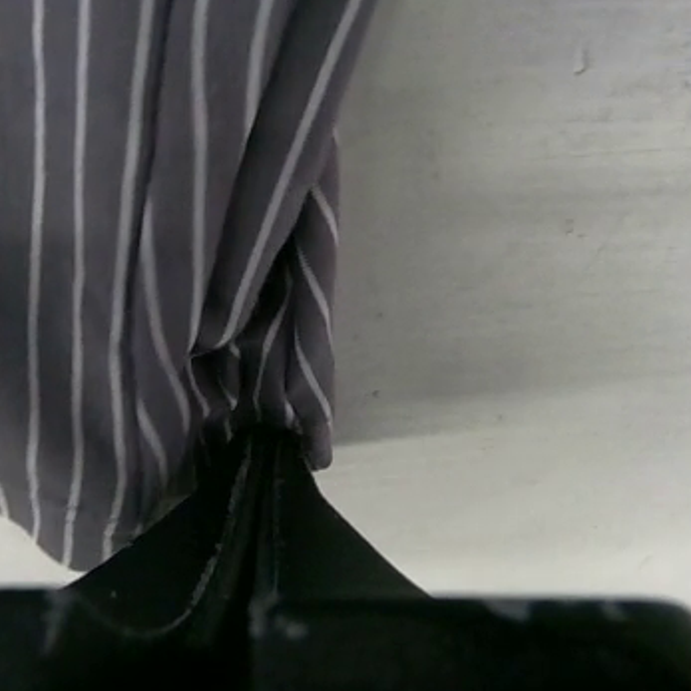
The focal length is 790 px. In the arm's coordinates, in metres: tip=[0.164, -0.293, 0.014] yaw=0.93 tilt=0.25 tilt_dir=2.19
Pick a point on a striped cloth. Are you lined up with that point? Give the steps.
Striped cloth: at (4, 174)
Where the gripper would land: (272, 441)
Gap right in the image ≈ -0.037 m
Gap up in the image ≈ 0.057 m
Image right, in the arm's axes = (cos(yaw), sin(yaw)) = (cos(0.93), sin(0.93)) = (0.598, 0.802)
Image up, in the arm's axes = (-sin(yaw), cos(yaw)) = (-0.802, 0.598)
Move = gap right × image right + gap up × image up = -0.037 × (0.598, 0.802) + 0.057 × (-0.802, 0.598) = (-0.068, 0.004) m
Goal = tip + move = (0.164, -0.293) + (-0.068, 0.004) = (0.096, -0.289) m
Length of the move = √((-0.068)² + 0.004²) = 0.068 m
Lined up (within 0.02 m)? 0.068 ≥ 0.02, so no
